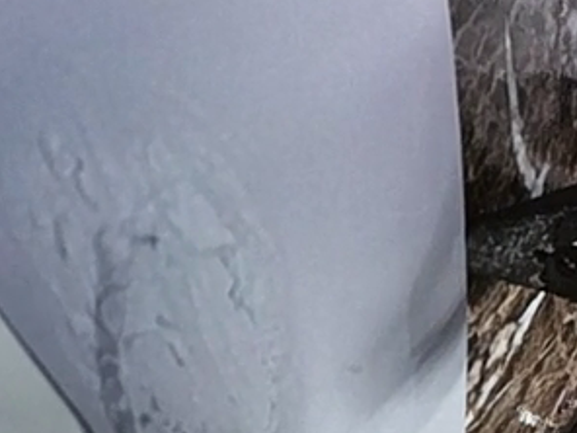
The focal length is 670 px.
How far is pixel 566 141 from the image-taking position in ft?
0.547

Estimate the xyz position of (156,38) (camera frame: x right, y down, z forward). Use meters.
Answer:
(-0.015, -0.021, 0.074)

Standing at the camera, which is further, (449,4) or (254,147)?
(449,4)

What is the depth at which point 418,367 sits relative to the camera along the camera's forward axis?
0.140 metres

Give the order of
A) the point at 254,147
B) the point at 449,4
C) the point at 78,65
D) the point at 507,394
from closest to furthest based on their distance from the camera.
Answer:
the point at 78,65, the point at 254,147, the point at 449,4, the point at 507,394

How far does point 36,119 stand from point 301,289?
5.2 centimetres

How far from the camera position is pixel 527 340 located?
0.186 meters

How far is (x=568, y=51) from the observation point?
0.155m

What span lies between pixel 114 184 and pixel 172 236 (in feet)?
0.038

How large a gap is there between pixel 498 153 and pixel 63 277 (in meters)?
0.100

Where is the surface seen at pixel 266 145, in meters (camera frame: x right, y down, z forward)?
(-0.003, -0.010, 0.091)

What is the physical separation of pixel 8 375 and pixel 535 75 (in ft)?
0.414

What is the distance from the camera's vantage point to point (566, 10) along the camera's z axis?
149 mm

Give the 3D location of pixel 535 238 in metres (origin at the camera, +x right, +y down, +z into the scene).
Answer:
(0.050, 0.004, 0.130)

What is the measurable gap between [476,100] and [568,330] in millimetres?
118

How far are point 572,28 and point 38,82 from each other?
0.445 feet

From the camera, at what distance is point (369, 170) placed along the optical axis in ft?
0.356

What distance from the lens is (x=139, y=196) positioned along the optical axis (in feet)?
0.256

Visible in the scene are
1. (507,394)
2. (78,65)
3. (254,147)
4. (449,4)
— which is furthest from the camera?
(507,394)

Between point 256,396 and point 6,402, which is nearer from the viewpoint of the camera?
point 6,402

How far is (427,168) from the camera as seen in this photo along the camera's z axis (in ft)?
0.397

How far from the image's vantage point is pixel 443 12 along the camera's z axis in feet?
0.370

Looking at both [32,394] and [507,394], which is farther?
[507,394]
